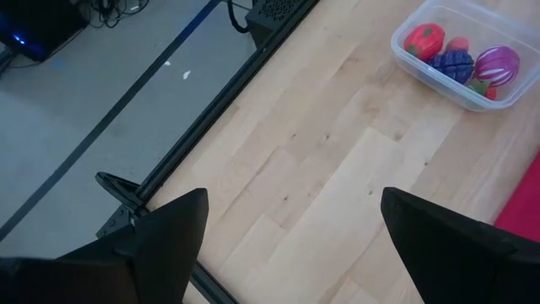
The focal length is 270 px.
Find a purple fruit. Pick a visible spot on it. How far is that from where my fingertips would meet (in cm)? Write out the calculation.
Where the fingertips would meet: at (297, 202), depth ≈ 11.0 cm
Purple fruit: at (498, 62), depth ≈ 34.6 cm
Forward = object depth − fingertip depth = 34.6 − 11.0 = 23.6 cm
Right of the fingertips ≈ 28.0 cm
Down from the fingertips ≈ -13.8 cm
Total distance = √(forward² + right² + down²) = √(23.6² + 28.0² + (-13.8)²) = 39.1 cm
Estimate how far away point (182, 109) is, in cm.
153.3
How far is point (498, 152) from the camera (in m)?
0.356
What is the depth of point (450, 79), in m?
0.347
